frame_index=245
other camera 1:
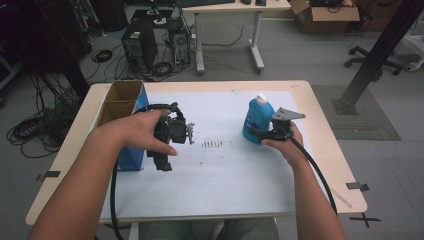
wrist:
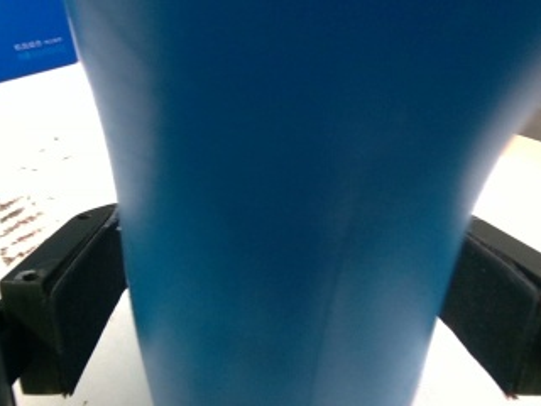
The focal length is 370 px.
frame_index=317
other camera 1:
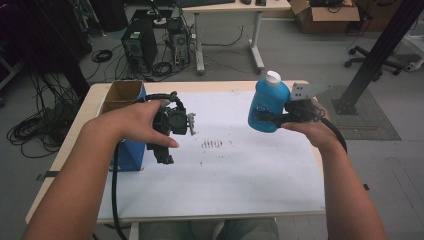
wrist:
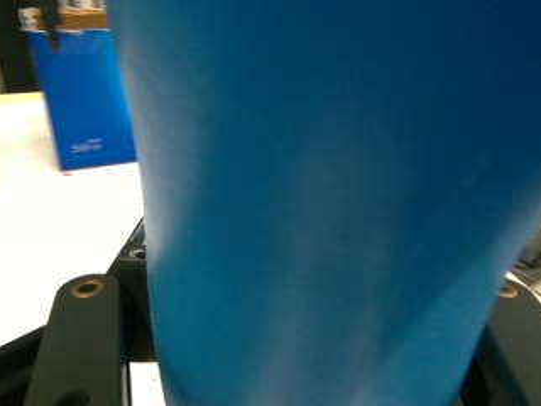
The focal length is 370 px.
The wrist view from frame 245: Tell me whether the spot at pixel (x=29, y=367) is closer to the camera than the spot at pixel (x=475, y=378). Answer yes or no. yes
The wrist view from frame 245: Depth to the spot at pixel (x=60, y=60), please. That's 371 mm.
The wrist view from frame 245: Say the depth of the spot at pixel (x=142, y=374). About 134 mm.
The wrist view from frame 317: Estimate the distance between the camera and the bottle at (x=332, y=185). The bottle at (x=332, y=185) sits about 44 mm away.
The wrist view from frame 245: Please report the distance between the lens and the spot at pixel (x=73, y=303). 66 mm from the camera.
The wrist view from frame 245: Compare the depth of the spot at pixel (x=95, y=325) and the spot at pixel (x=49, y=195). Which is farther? The spot at pixel (x=49, y=195).
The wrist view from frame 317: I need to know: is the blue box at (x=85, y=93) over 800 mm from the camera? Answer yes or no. no
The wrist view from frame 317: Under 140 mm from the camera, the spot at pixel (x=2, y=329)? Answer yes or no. no
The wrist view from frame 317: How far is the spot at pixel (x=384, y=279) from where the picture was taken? Close to 51 mm.
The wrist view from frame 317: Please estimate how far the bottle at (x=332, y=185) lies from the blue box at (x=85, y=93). 427 mm
